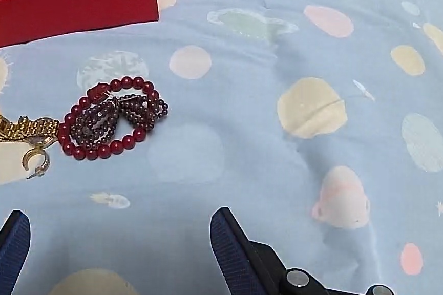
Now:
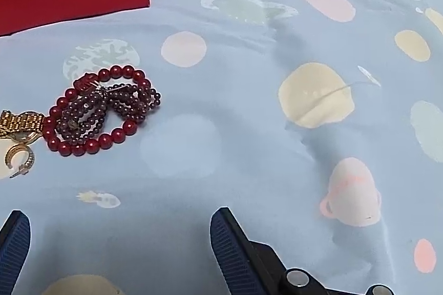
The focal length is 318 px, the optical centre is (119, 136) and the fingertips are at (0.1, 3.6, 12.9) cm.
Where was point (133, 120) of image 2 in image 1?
[142, 128]
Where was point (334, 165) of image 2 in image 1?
[326, 173]
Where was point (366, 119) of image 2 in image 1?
[359, 130]
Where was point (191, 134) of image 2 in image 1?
[195, 142]
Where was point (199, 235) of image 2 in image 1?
[201, 235]
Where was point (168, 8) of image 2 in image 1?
[176, 22]
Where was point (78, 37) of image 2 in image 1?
[90, 48]
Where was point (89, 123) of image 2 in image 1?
[102, 130]
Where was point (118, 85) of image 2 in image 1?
[129, 95]
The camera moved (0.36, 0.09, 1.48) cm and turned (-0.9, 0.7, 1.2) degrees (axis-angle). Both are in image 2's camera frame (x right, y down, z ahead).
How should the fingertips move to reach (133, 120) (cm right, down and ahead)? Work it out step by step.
In image 1: (142, 128)
Lens distortion: small
With the camera's turn undone = (142, 128) rotated by (0.9, -0.7, -1.2) degrees = (138, 123)
Shift in x = 138 - 133 = 5 px, too small to triangulate
Estimated depth ~ 17.4 cm
Right of the camera = (x - centre x) * depth / focal length = (133 - 119) * 17.4 / 318 = 0.8 cm
Down from the camera = (y - centre y) * depth / focal length = (120 - 136) * 17.4 / 318 = -0.9 cm
From the fingertips = (right, down, depth) - fingertips = (0.8, -0.9, 17.4) - (0.1, 3.6, 12.9) = (0.7, -4.5, 4.5) cm
Would closing now pinch that exact spot? no
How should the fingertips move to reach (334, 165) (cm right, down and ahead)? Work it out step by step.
In image 1: (326, 173)
Lens distortion: too large to triangulate
Estimated depth ~ 12.9 cm
Right of the camera ~ 10.4 cm
Down from the camera ~ 1.4 cm
From the fingertips = (right, down, depth) - fingertips = (10.4, 1.4, 12.9) - (0.1, 3.6, 12.9) = (10.3, -2.2, 0.0) cm
Would closing now pinch that exact spot? no
